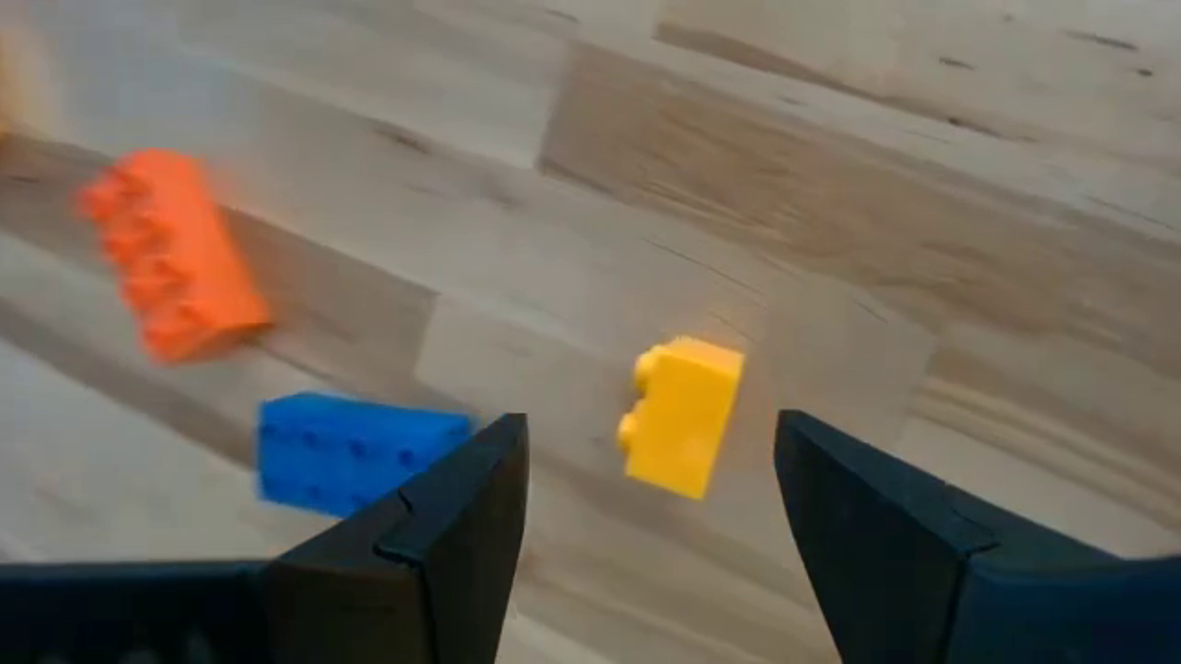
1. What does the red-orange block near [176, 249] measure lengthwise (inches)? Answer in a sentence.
The real-world length of the red-orange block near [176, 249] comes to approximately 2.7 inches.
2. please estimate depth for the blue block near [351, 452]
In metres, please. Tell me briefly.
The depth of the blue block near [351, 452] is 0.178 metres.
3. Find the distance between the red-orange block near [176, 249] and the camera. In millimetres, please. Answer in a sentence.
The z-distance from the camera to the red-orange block near [176, 249] is 189 millimetres.
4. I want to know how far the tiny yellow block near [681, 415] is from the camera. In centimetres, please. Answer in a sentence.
The camera is separated from the tiny yellow block near [681, 415] by 14.0 centimetres.
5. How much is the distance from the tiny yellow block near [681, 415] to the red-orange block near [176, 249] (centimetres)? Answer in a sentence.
The distance of the tiny yellow block near [681, 415] from the red-orange block near [176, 249] is about 16.8 centimetres.
